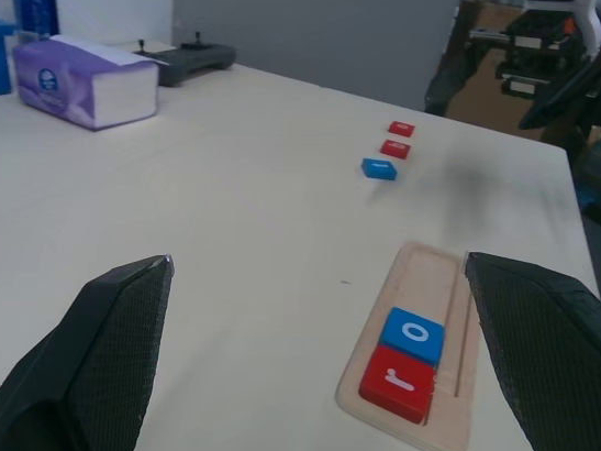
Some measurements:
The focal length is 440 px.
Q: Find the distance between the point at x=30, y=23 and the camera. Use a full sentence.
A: The depth of the point at x=30, y=23 is 0.68 m.
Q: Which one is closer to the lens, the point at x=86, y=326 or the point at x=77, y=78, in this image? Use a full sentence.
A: The nearer to the camera, of the point at x=86, y=326 and the point at x=77, y=78, is the point at x=86, y=326.
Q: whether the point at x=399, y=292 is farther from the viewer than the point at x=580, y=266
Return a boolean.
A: False
